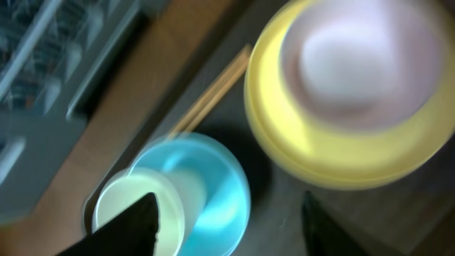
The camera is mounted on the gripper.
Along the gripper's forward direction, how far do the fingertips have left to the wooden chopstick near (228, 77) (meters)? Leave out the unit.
0.177
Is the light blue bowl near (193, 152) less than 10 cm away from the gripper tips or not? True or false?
false
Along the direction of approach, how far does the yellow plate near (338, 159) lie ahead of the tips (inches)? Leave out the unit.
4.8
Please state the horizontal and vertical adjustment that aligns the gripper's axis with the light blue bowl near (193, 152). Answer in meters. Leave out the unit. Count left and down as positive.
[0.034, 0.054]
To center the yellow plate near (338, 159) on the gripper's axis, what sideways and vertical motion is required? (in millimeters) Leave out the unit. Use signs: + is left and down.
[-110, 52]
